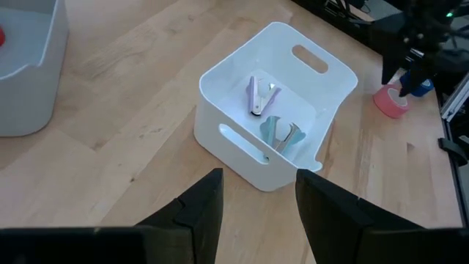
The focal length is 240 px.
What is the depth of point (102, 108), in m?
0.262
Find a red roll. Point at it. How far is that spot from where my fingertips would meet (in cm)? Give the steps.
Where the fingertips would meet: pixel (258, 176), depth ~ 11.0 cm
Red roll: pixel (391, 103), depth ~ 42.1 cm
Ahead = object depth - fingertip depth = 42.1 - 11.0 = 31.1 cm
Right of the fingertips ~ 26.8 cm
Down from the fingertips ~ -7.4 cm
Straight-line distance = sqrt(ahead**2 + right**2 + down**2) = sqrt(31.1**2 + 26.8**2 + (-7.4)**2) = 41.7 cm
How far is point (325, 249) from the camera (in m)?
0.078
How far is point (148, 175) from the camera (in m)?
0.240
